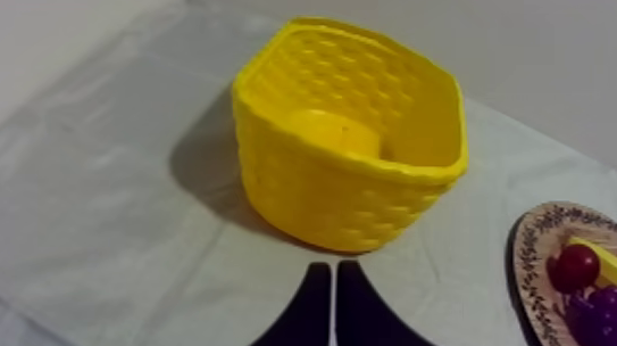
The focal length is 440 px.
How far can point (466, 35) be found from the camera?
63.4 centimetres

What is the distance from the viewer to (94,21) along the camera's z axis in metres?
0.499

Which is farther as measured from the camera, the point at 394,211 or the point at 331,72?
the point at 331,72

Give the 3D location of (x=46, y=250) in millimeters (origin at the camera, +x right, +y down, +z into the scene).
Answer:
(-207, 61, 298)

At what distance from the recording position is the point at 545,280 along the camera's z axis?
1.271 ft

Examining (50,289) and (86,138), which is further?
(86,138)

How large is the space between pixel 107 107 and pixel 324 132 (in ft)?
0.802

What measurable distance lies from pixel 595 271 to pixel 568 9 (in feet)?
1.353

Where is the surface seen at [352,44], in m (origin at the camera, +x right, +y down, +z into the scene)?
(0.049, -0.142, 0.474)

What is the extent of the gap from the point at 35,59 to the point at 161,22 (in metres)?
0.255

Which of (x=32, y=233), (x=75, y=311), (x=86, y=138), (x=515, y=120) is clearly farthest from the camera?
(x=515, y=120)

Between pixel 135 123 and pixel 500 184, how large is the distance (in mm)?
435

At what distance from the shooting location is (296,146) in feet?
0.956

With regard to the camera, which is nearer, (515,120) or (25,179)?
(25,179)

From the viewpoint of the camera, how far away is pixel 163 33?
607mm

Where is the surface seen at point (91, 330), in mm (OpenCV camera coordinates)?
(-151, 108, 264)

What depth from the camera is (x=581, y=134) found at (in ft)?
2.129

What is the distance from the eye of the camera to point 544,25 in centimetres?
58.1

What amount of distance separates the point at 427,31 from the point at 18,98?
582 millimetres

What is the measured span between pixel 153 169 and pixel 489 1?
53.1 centimetres

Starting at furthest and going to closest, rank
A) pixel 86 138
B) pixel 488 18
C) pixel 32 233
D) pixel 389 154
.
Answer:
pixel 488 18, pixel 389 154, pixel 86 138, pixel 32 233

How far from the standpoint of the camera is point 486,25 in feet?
2.019

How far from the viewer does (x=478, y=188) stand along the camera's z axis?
498mm
